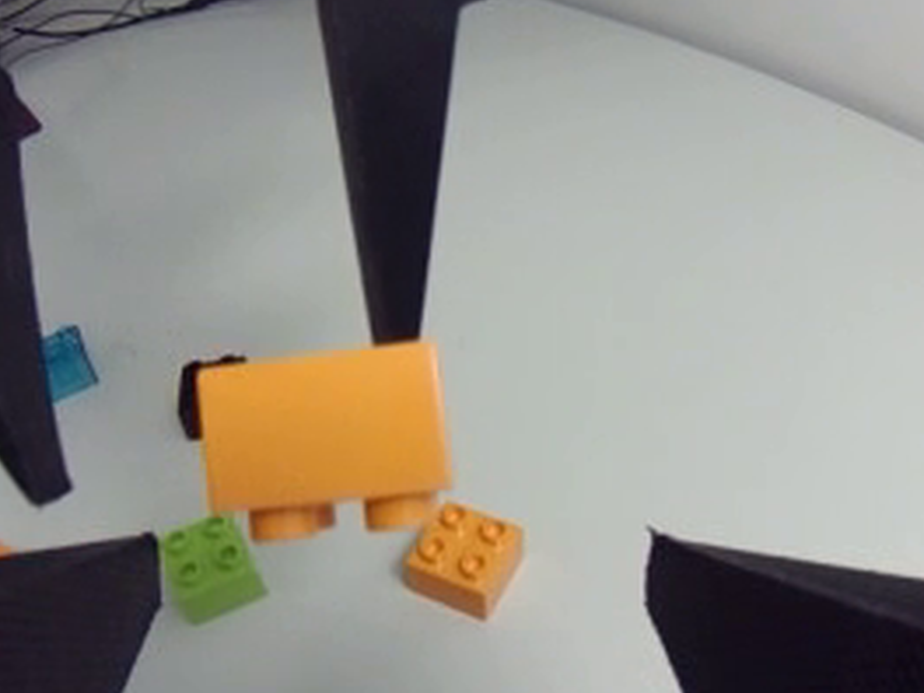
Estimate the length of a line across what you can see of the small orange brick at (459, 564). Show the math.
Actual size ≈ 3.4 cm
Edges: (442, 599), (485, 515)
Size in pixels = √((485 - 442)² + (599 - 515)²) = 94 px
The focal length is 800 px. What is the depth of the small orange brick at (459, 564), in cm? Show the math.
Depth = focal length × actual size / size in pixels = 800 × 3.4 / 94 = 28.9 cm
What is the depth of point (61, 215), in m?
0.536
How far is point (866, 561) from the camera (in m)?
0.265
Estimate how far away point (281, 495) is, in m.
0.099
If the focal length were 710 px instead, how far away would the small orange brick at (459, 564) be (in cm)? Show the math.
Depth = focal length × actual size / size in pixels = 710 × 3.4 / 94 = 25.7 cm
